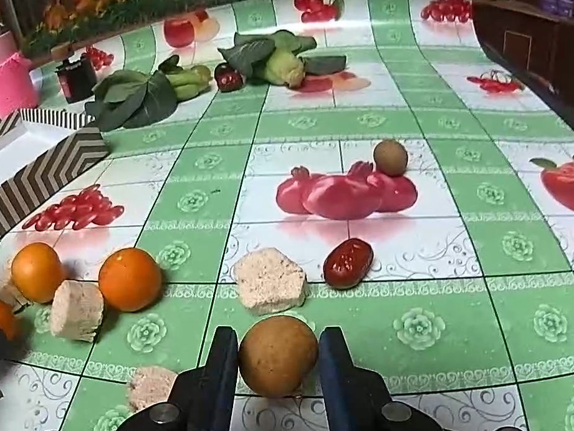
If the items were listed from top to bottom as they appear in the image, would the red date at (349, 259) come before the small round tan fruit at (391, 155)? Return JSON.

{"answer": "no"}

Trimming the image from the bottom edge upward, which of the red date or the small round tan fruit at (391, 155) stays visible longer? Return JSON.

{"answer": "the small round tan fruit"}

